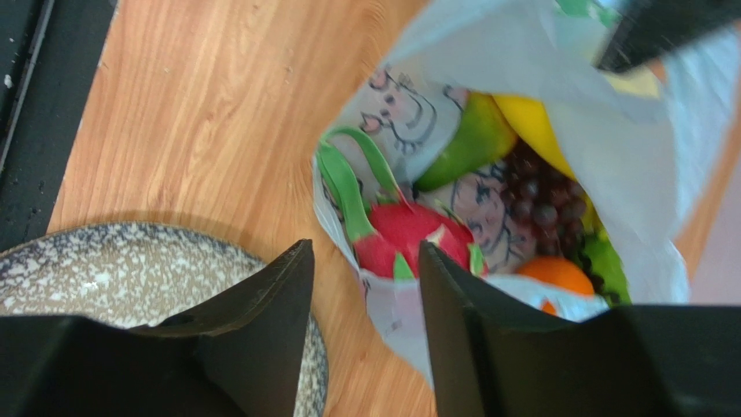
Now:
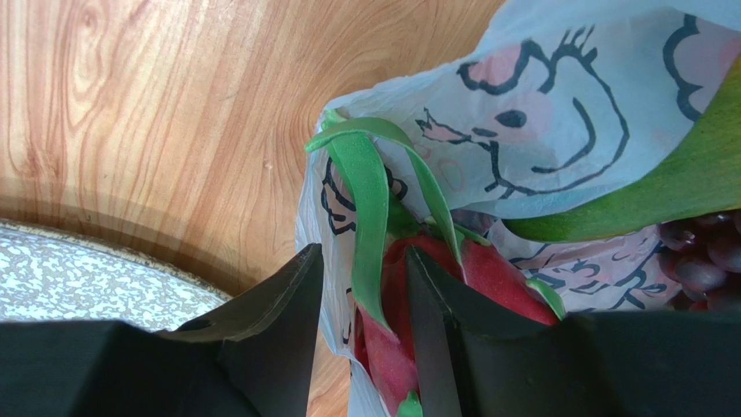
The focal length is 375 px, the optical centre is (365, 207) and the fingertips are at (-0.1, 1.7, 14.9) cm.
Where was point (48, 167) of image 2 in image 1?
[167, 200]
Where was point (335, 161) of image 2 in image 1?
[325, 175]
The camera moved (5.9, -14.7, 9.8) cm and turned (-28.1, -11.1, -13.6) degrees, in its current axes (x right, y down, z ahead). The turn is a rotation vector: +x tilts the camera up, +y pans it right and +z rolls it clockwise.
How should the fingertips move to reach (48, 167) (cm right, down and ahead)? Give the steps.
Match in image 1: (167, 200)
Lens distortion: small
Corrected for the turn = (167, 200) rotated by (28.1, 11.1, 13.6) degrees = (259, -37)
Shift in x = 259 - 48 = 211 px
Pixels from centre = 259 - 365 = -106 px
Depth = (focal length × move right - pixels from centre × move ahead) / shift = (375 × 5.9 - (-106) × 9.8) / 211 = (2212.5 - (-1038.8)) / 211 = 3251.3 / 211 = 15.4 cm
Right of the camera ≈ -13.2 cm
Down from the camera ≈ -1.7 cm
Offset = (right, down, depth) - fingertips = (-13.2, -1.7, 15.4) - (-0.1, 1.7, 14.9) = (-13.1, -3.4, 0.5) cm
Would closing now pinch that exact spot? no
